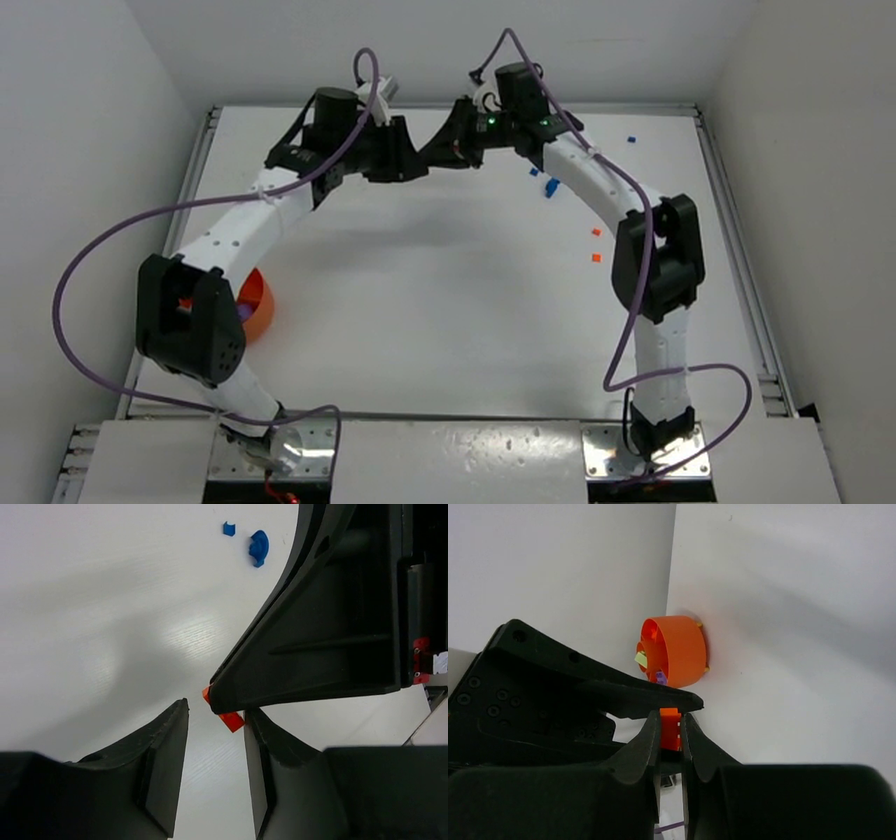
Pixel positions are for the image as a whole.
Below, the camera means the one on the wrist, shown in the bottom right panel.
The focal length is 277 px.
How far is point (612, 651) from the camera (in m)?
0.796
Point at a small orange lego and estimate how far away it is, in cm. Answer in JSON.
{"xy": [669, 729], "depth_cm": 14.1}
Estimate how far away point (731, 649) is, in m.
0.468
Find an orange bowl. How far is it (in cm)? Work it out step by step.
Location: (676, 651)
Edge pixels: (637, 651), (706, 651)
Apparent size = 706 − 637 = 69 px
Real size ≈ 13.2 cm
Distance = focal length × real size / apparent size = 277 × 13.2 / 69 = 53.0 cm
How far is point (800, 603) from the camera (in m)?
0.329
